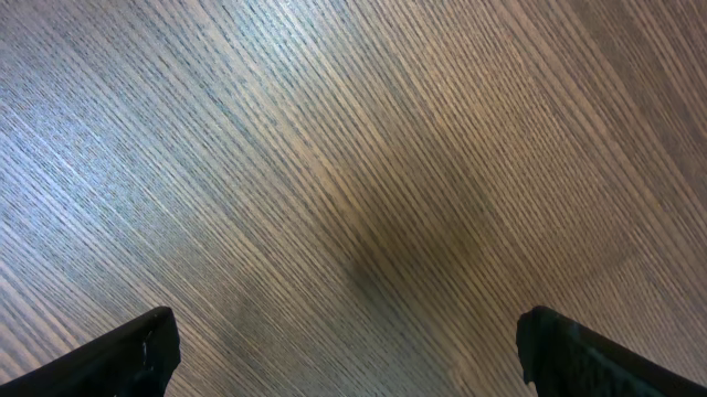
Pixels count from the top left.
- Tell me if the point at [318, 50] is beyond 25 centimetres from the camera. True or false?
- False
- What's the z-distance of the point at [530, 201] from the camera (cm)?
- The depth is 14.9 centimetres.
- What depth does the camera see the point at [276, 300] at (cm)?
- Estimated at 15.5 centimetres.
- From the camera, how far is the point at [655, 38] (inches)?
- The point at [655, 38] sits about 5.4 inches away.
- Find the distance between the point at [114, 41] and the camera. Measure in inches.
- Looks like 5.2 inches.
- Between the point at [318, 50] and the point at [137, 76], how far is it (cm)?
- It's about 6.9 centimetres.
